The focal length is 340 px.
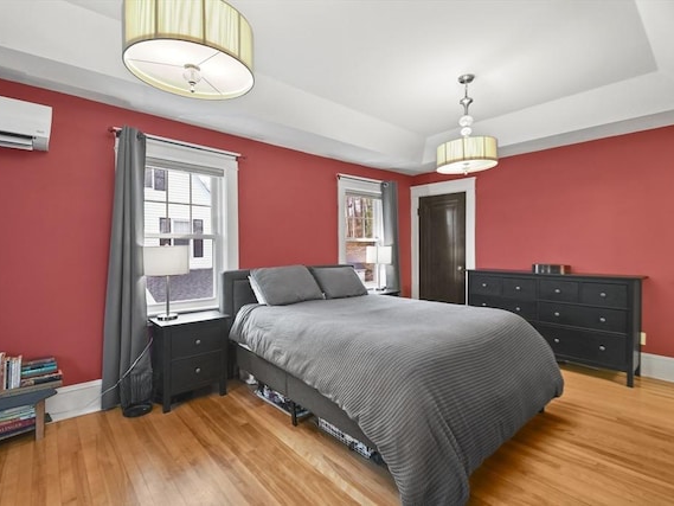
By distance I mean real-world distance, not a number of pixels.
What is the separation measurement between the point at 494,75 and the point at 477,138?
636mm

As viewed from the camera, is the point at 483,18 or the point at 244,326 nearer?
the point at 483,18

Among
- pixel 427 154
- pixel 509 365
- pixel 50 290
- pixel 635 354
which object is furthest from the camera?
pixel 427 154

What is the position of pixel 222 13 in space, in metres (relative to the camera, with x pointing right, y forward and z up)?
(-0.42, 1.26, 0.88)

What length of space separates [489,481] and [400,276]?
3.24 meters

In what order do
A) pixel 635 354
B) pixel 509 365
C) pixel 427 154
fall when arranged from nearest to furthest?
pixel 509 365, pixel 635 354, pixel 427 154

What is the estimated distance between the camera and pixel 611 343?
9.97ft

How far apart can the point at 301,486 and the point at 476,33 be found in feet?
9.58

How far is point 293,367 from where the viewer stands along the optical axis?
85.3 inches

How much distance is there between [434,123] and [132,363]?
378 cm

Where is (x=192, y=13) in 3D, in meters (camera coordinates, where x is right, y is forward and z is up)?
(-0.51, 1.21, 0.84)

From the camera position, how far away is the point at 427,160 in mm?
4469

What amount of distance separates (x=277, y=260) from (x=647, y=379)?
378 cm

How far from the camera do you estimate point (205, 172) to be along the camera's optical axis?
321cm

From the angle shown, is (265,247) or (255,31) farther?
(265,247)

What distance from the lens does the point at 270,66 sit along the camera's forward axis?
8.83ft

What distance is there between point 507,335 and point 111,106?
11.1 ft

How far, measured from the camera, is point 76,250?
2.57 metres

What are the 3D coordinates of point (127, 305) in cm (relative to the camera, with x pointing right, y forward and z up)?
(-159, 262, -40)

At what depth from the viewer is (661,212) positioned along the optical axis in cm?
316

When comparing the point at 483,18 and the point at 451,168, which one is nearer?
the point at 483,18

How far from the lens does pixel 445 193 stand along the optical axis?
4839 millimetres

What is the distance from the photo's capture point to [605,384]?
9.84 feet
